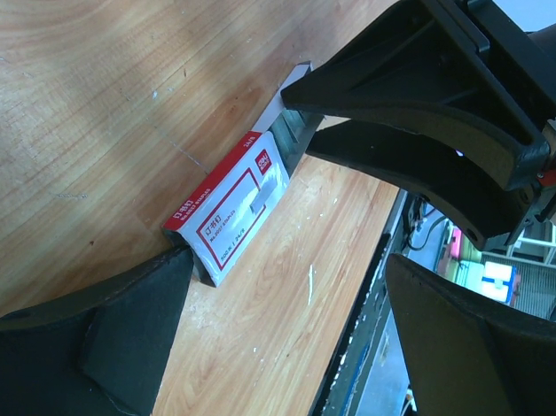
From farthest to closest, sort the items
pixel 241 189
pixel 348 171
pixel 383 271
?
1. pixel 383 271
2. pixel 348 171
3. pixel 241 189

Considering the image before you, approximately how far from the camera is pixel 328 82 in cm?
17.3

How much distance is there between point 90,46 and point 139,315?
84 mm

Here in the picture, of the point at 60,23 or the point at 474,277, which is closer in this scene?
the point at 60,23

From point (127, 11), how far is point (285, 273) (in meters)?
0.171

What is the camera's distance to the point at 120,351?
3.63 inches

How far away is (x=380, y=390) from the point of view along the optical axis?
527mm

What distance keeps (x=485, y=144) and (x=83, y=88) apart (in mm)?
133

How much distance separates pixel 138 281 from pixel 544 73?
15.6 cm

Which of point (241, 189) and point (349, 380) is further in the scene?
point (349, 380)

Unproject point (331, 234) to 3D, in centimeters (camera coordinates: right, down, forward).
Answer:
(4.5, 2.2, 29.0)

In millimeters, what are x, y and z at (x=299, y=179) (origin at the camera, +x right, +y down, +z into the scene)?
(14, -19, 231)

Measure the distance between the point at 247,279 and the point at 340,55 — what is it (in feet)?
0.424

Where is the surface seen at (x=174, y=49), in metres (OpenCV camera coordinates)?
(-0.040, -0.061, 0.134)

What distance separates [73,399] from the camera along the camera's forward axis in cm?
7.5

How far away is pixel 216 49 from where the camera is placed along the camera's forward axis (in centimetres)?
15.2

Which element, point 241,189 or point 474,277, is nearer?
point 241,189

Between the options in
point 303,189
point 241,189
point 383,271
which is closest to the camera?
point 241,189

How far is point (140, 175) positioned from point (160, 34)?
0.052m

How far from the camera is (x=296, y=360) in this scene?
269 millimetres

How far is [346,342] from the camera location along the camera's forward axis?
38.1cm

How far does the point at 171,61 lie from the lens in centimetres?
13.4

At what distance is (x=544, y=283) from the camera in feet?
12.609
